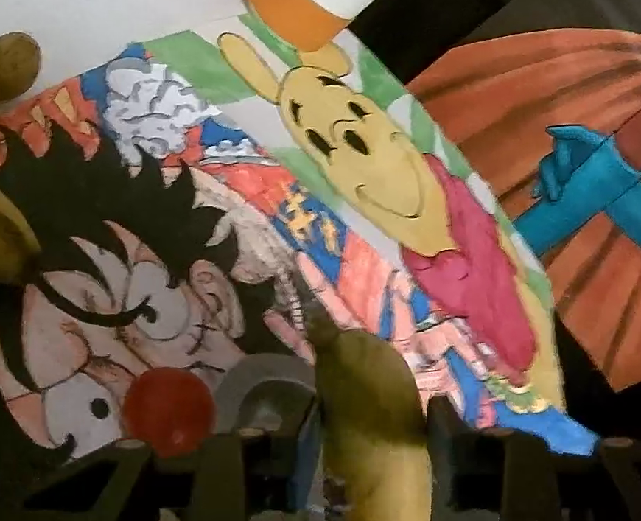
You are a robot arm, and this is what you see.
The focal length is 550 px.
Query: which one is more distant the spot at column 432, row 138 or the spot at column 290, row 301
Reply in plain English.
Result: the spot at column 432, row 138
Query: depth from camera for the spot at column 434, row 270
Reply in plain English.
Result: Looks like 354 millimeters.
Query: Answer this for the image: the spot at column 485, row 391 closer to the camera than the spot at column 138, row 325? (Y/N)
Result: N
Query: How far from the spot at column 38, row 1 is the spot at column 290, row 301? Reply in plain English.
Result: I get 209 millimeters.
Query: In this picture, how far from the camera is the spot at column 38, row 1? Reply in plain English.
Result: Roughly 239 millimeters.
Query: How far off is the spot at column 345, row 216 from whoever took this picture? Reply in plain English.
Result: The camera is 306 millimeters from the spot at column 345, row 216.
